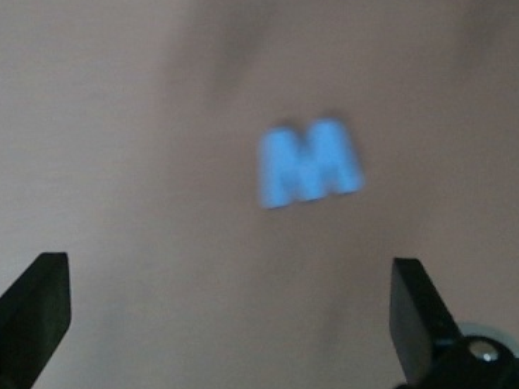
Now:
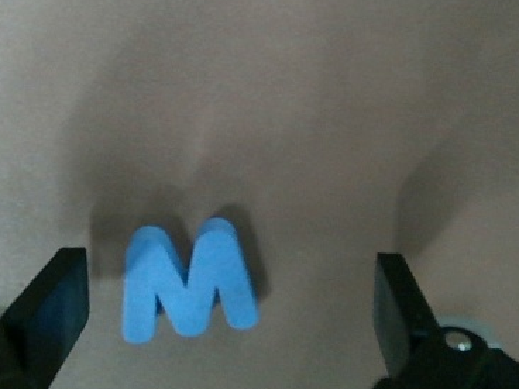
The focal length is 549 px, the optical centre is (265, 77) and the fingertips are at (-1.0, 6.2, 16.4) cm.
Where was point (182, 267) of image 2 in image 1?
[300, 153]
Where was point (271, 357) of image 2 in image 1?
[372, 214]
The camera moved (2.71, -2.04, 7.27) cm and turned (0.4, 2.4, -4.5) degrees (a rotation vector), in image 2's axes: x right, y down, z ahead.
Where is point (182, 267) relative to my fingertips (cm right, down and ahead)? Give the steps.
Match in image 1: (300, 153)
Lens distortion: small
Corrected for the turn = (300, 153) rotated by (-0.4, -2.4, 4.5) degrees = (271, 158)
Shift in y = 158 − 267 = -109 px
Pixels from centre = 158 − 77 = 81 px
Depth = (focal length × move down − pixels from centre × move ahead) ÷ shift = (549 × (-2.04) − 81 × 7.27) ÷ (-109) = (-1119.96 − 588.87) ÷ (-109) = -1708.83 ÷ (-109) = 15.7 cm
Right of the camera = (x − centre x) × depth ÷ focal length = (182 − 265) × 15.7 ÷ 549 = -2.4 cm
Down from the camera = (y − centre y) × depth ÷ focal length = (267 − 77) × 15.7 ÷ 549 = 5.4 cm
From the fingertips = (right, down, depth) − fingertips = (-2.4, 5.4, 15.7) − (-1.0, 6.2, 16.4) = (-1.4, -0.8, -0.7) cm
Between the fingers? yes
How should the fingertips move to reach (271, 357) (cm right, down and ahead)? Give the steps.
Match in image 1: (372, 214)
Lens distortion: small
Corrected for the turn = (372, 214) rotated by (-0.4, -2.4, 4.5) degrees = (337, 224)
Shift in y = 224 − 357 = -133 px
Pixels from centre = 224 − 77 = 147 px
Depth = (focal length × move down − pixels from centre × move ahead) ÷ shift = (549 × (-2.04) − 147 × 7.27) ÷ (-133) = (-1119.96 − 1068.69) ÷ (-133) = -2188.65 ÷ (-133) = 16.5 cm
Right of the camera = (x − centre x) × depth ÷ focal length = (271 − 265) × 16.5 ÷ 549 = 0.2 cm
Down from the camera = (y − centre y) × depth ÷ focal length = (357 − 77) × 16.5 ÷ 549 = 8.4 cm
From the fingertips = (right, down, depth) − fingertips = (0.2, 8.4, 16.5) − (-1.0, 6.2, 16.4) = (1.2, 2.2, 0.1) cm
Between the fingers? no
